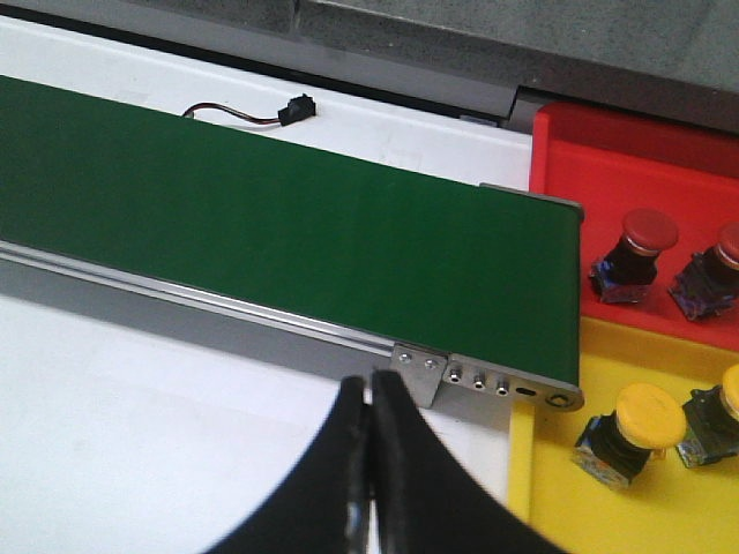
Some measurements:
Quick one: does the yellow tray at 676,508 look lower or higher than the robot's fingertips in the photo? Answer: Lower
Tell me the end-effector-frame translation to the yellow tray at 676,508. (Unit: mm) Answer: Right 189 mm, down 198 mm, forward 185 mm
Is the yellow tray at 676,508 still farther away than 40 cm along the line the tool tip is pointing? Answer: No
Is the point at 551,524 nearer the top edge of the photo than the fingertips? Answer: No
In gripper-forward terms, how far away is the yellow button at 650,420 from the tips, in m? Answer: 0.164 m
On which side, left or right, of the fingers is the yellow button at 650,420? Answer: Right
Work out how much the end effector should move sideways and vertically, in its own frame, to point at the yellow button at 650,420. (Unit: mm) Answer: Right 150 mm, down 118 mm
